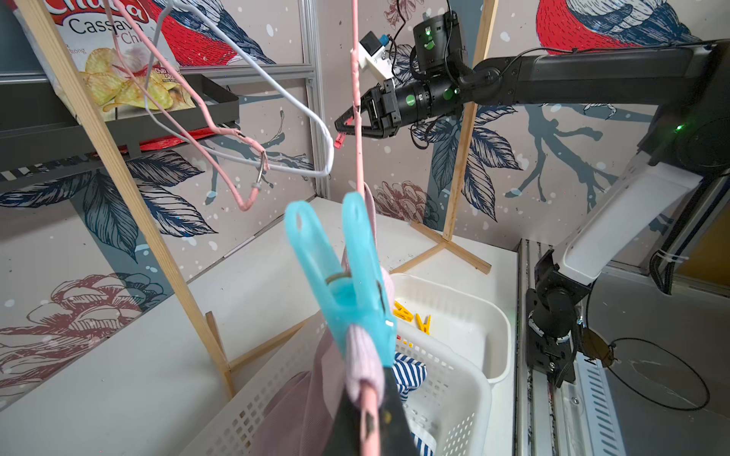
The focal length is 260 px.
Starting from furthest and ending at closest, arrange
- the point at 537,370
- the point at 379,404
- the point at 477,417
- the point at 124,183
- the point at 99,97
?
the point at 537,370, the point at 99,97, the point at 477,417, the point at 124,183, the point at 379,404

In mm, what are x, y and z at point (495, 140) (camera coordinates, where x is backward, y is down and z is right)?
(-699, -210, 362)

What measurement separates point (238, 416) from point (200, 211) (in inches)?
20.82

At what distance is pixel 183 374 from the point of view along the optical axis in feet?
1.453

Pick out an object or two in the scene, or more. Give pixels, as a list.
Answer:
- pink wire hanger (205, 112)

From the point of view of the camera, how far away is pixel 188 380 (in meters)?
0.435

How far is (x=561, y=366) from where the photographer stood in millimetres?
442

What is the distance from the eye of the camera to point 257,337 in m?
0.502

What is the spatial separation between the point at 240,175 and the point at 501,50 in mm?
757

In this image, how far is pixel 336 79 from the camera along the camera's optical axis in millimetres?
836

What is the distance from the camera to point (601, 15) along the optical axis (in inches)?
20.22

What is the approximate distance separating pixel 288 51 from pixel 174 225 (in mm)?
564

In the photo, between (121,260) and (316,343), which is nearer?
(316,343)

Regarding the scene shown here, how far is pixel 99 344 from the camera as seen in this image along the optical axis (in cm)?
48.8

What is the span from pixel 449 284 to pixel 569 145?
0.433 metres

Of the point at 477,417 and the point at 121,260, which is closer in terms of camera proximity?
the point at 477,417

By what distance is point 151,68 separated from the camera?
15.89 inches

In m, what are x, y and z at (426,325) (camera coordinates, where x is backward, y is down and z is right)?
(-0.516, 0.193, 0.126)
